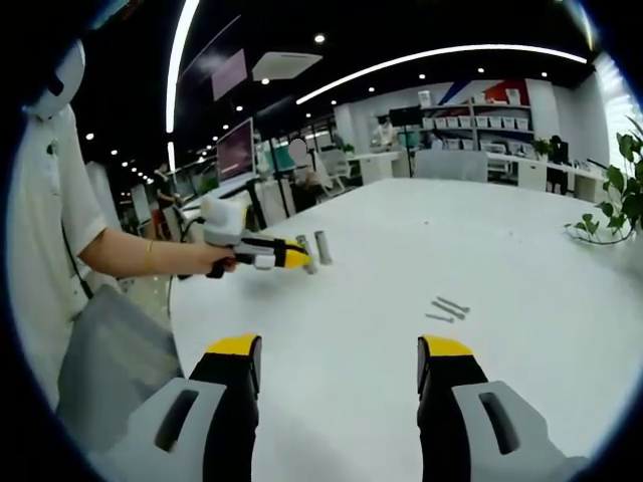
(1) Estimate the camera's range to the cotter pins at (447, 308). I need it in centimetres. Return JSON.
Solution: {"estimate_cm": 24.4}
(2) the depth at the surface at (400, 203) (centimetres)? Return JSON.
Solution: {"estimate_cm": 69.6}
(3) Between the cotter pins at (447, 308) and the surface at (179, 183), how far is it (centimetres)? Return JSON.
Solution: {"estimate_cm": 568.8}
